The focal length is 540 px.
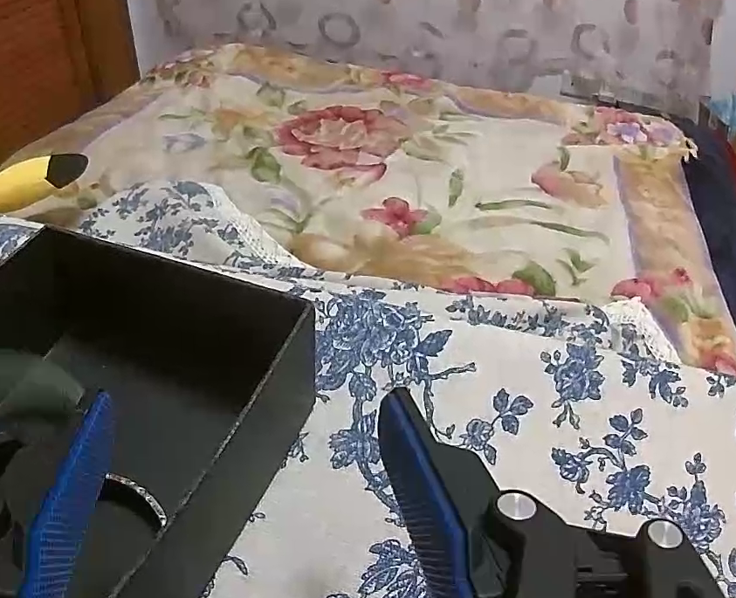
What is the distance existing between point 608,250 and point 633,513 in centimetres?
66.1

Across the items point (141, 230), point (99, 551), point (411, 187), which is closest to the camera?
point (99, 551)

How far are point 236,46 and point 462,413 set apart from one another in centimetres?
128.5

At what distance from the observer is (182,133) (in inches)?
38.30

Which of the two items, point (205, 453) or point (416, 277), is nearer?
point (205, 453)

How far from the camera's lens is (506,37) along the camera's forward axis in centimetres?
172.6

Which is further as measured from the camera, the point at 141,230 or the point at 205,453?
the point at 141,230

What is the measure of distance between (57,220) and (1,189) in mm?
132

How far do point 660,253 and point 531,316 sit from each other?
395 millimetres

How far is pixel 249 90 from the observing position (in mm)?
1145

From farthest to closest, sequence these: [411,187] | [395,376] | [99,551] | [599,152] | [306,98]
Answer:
1. [306,98]
2. [599,152]
3. [411,187]
4. [395,376]
5. [99,551]

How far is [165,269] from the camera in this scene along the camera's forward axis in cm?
18.6

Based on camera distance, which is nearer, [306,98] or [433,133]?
[433,133]

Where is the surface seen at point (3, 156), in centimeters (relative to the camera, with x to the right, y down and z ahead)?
(-75.7, -30.1, 91.8)

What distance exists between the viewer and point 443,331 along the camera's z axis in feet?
0.79

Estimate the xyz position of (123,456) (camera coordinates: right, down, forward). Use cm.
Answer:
(-9.2, 6.3, 18.7)

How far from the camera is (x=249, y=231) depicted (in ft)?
2.36

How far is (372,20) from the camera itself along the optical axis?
5.863 ft

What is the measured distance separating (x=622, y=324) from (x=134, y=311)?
22.20 inches

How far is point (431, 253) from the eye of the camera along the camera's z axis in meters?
0.73

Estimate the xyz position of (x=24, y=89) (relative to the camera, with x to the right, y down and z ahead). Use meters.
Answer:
(-0.725, -0.456, 0.923)

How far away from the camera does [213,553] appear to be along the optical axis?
0.15 metres

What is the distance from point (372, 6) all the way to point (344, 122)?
978 mm
